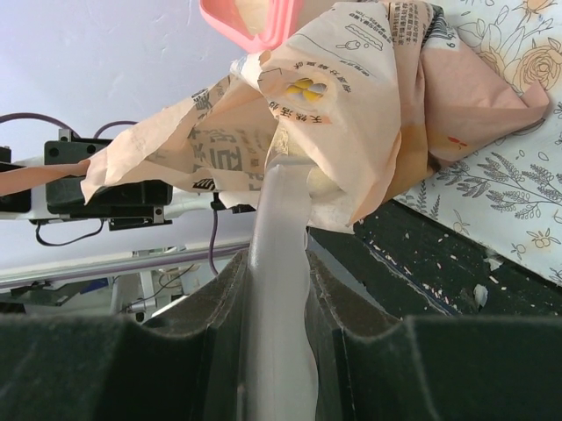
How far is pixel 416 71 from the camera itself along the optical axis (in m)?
0.206

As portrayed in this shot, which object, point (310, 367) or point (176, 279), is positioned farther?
point (176, 279)

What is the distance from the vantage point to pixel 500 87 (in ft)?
0.639

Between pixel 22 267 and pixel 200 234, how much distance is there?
0.410 meters

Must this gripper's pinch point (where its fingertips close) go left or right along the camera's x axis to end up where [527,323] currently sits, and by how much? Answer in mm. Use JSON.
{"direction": "right", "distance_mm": 26}

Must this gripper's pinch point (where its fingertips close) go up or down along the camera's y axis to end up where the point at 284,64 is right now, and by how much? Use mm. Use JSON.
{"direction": "up", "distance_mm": 94}

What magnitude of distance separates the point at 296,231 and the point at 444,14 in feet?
0.715

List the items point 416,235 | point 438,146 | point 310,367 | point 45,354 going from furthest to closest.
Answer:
point 416,235 > point 438,146 > point 310,367 > point 45,354

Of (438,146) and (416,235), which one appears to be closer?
(438,146)

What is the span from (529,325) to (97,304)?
426.3 cm

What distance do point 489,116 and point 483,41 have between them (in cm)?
6.3

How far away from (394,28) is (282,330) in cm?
19.0

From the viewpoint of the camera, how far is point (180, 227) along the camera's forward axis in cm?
87.5

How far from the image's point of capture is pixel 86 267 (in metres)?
0.802

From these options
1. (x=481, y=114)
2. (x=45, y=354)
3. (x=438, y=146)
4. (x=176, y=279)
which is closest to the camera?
(x=45, y=354)

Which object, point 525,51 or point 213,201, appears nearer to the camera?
point 525,51

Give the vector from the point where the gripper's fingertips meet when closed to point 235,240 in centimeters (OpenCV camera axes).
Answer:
(-12.2, 5.2, 78.5)

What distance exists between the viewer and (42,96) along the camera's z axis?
705mm

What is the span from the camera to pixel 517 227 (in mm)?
214

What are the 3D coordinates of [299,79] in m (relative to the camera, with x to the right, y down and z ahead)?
(0.009, -0.068, 0.173)

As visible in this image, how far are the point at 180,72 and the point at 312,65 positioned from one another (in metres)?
0.688

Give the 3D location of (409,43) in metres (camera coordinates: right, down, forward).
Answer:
(0.077, -0.103, 0.206)

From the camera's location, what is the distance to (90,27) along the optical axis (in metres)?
0.693

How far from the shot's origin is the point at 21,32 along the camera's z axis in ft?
2.173

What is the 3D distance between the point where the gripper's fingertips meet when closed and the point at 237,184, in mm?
103

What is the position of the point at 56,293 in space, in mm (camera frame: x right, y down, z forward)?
(-531, 187, 807)

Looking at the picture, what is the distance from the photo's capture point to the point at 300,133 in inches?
6.47
